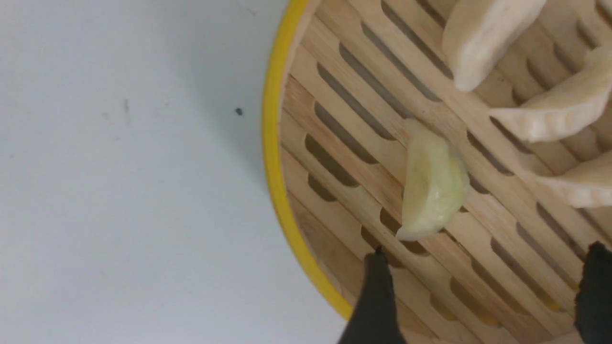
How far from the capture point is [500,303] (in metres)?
0.21

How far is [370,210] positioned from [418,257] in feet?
0.11

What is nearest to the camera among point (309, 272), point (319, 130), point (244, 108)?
point (309, 272)

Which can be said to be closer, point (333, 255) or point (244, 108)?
point (333, 255)

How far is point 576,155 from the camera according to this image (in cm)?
20.2

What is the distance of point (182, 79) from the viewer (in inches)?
9.36

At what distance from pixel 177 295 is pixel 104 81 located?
0.416ft

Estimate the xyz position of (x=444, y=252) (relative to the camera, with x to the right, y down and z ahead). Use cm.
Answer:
(6.4, 3.6, 21.5)

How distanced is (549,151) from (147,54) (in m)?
0.21

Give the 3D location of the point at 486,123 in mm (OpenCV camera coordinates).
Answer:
(80, -26, 205)

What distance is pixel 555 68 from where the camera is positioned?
0.20 m

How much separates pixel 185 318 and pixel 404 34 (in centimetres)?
19.5

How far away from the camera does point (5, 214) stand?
0.818 ft

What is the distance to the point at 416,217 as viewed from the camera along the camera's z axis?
19.6 centimetres

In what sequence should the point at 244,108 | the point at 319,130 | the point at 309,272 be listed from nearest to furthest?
the point at 309,272 < the point at 319,130 < the point at 244,108

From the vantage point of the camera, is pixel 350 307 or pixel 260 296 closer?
pixel 350 307

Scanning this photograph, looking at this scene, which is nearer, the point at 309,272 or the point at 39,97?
the point at 309,272

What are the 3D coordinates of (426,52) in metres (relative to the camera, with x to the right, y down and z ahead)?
(0.051, -0.059, 0.201)

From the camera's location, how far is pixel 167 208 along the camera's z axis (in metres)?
0.25

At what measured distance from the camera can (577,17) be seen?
197mm

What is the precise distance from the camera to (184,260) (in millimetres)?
249

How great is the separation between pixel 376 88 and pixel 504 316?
0.13 meters

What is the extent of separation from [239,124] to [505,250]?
5.99 inches
